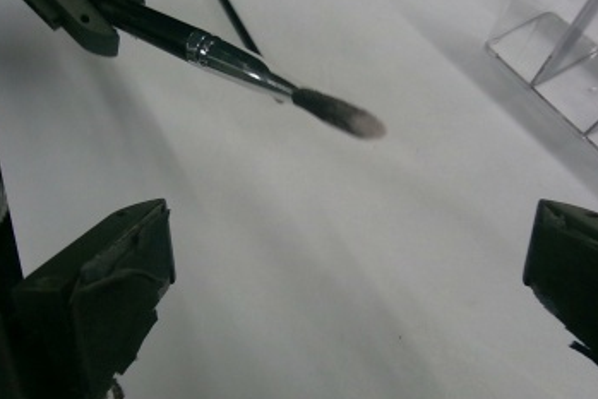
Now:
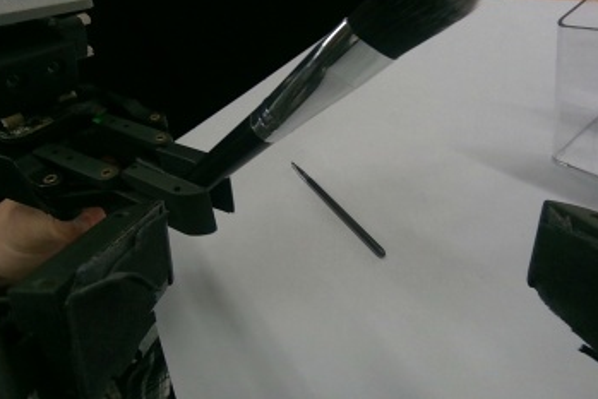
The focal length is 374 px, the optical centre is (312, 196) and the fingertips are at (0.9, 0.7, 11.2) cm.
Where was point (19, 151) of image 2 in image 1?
out of view
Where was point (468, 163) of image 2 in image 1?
[403, 24]
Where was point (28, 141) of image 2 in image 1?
out of view
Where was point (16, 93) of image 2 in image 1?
out of view
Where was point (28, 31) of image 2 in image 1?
out of view
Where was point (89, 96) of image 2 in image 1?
out of view
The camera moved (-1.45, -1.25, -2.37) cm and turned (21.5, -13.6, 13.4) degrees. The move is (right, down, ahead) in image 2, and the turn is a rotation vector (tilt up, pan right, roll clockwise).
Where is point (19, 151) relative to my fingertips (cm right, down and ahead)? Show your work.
Match in image 1: out of view, so can't triangulate
Estimated depth ≈ 16.8 cm
Right of the camera = (x - centre x) × depth / focal length = (19 - 312) × 16.8 / 374 = -13.2 cm
Down from the camera = (y - centre y) × depth / focal length = (151 - 196) × 16.8 / 374 = -2.0 cm
From the fingertips = (right, down, depth) - fingertips = (-13.2, -2.0, 16.8) - (0.9, 0.7, 11.2) = (-14.1, -2.7, 5.6) cm
Between the fingers? no
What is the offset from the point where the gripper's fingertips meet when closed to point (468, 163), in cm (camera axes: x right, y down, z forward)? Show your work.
Match in image 1: (403, 24)
Lens distortion: small, but the shift is too small to rely on once the turn is undone
Estimated depth ≈ 28.6 cm
Right of the camera = (x - centre x) × depth / focal length = (468 - 312) × 28.6 / 374 = 11.9 cm
Down from the camera = (y - centre y) × depth / focal length = (163 - 196) × 28.6 / 374 = -2.5 cm
From the fingertips = (right, down, depth) - fingertips = (11.9, -2.5, 28.6) - (0.9, 0.7, 11.2) = (11.0, -3.2, 17.4) cm
Between the fingers? no
